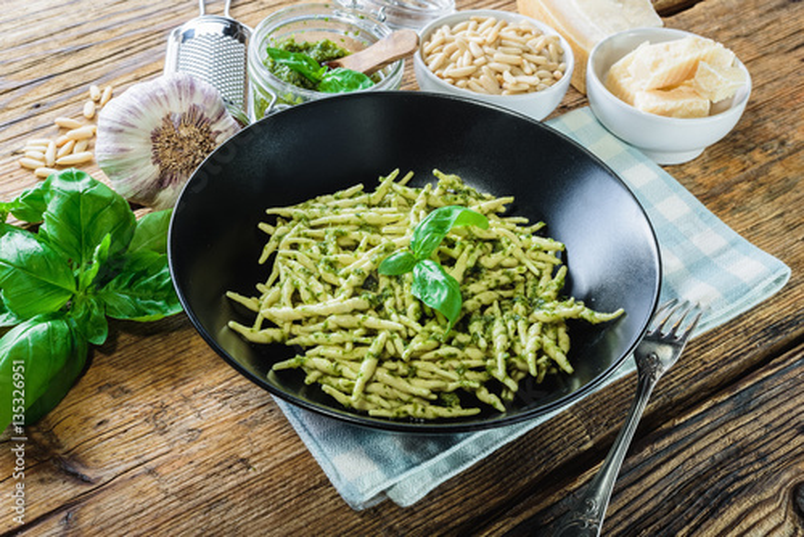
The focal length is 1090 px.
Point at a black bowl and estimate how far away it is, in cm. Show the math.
Position in the image: (415, 145)
Endpoints: (179, 208), (656, 246)
Apparent span = √((656 - 179)² + (246 - 208)²) = 479 px
Actual span ≈ 25.1 cm
Depth = focal length · actual span / apparent span = 1090 · 25.1 / 479 = 57.1 cm
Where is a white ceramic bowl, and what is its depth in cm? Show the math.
Position in the image: (653, 126)
Endpoints: (589, 63), (717, 140)
Apparent span = √((717 - 589)² + (140 - 63)²) = 149 px
Actual span ≈ 8.8 cm
Depth = focal length · actual span / apparent span = 1090 · 8.8 / 149 = 64.4 cm
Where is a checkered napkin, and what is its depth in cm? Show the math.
Position in the image: (682, 277)
Endpoints: (340, 489), (716, 219)
Apparent span = √((716 - 340)² + (489 - 219)²) = 463 px
Actual span ≈ 24.7 cm
Depth = focal length · actual span / apparent span = 1090 · 24.7 / 463 = 58.1 cm
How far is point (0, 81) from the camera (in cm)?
65.8
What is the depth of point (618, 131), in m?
0.657
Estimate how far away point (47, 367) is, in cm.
48.7
